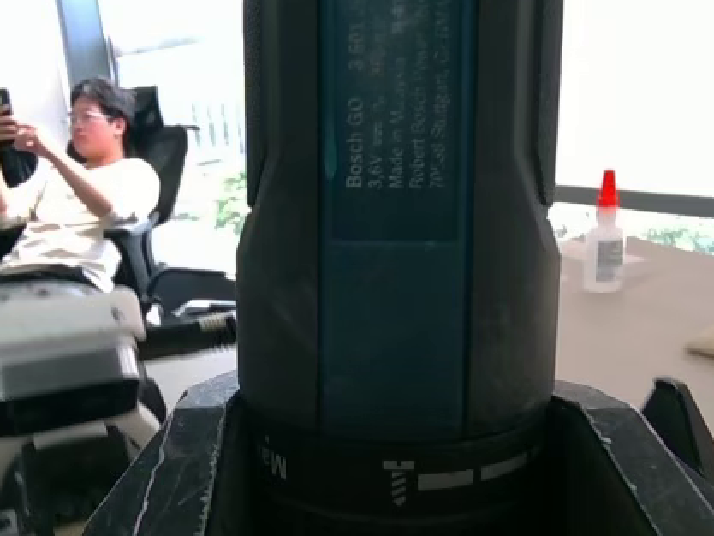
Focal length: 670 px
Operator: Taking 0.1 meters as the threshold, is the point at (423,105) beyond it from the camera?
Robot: no
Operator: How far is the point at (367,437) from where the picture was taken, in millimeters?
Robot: About 68 millimeters.
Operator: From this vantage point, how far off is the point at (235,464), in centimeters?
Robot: Somewhere near 7.2 centimeters.
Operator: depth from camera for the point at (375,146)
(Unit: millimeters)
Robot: Its depth is about 66 millimeters.
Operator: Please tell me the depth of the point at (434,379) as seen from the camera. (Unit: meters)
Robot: The depth is 0.067 meters.
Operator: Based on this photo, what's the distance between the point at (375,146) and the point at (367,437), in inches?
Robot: Roughly 1.1 inches.
